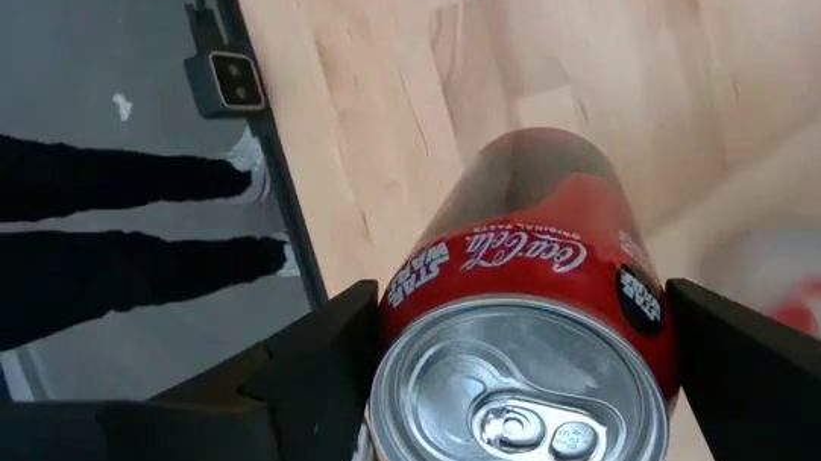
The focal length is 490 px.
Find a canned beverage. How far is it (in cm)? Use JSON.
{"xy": [524, 392], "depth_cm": 8.3}
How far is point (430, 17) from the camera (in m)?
0.36
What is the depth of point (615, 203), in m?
0.12
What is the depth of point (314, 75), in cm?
39.7
